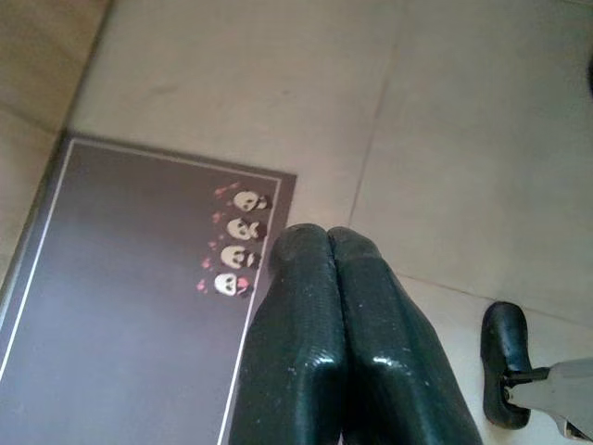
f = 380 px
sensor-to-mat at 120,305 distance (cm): 66
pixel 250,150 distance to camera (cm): 68
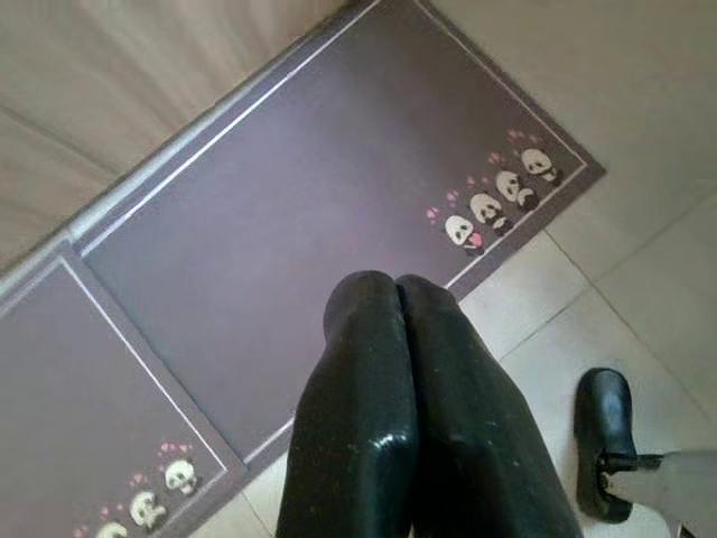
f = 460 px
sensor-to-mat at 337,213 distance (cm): 67
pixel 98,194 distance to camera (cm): 68
